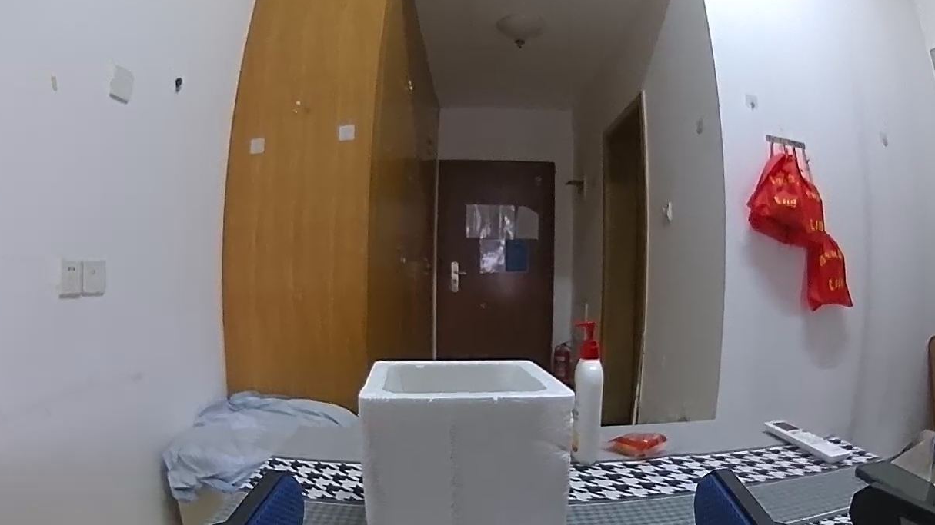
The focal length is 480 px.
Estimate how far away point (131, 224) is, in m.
1.00
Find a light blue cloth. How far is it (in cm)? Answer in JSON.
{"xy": [239, 432], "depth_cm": 132.6}
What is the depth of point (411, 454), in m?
0.37
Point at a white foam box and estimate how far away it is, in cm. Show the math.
Position in the image: (465, 446)
Opposite edges: (362, 464), (569, 463)
Apparent span = sqrt((569 - 362)**2 + (464 - 463)**2) = 207 px
Actual span ~ 17.3 cm
Depth = focal length * actual span / apparent span = 480 * 17.3 / 207 = 40.1 cm
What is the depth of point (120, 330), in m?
0.98
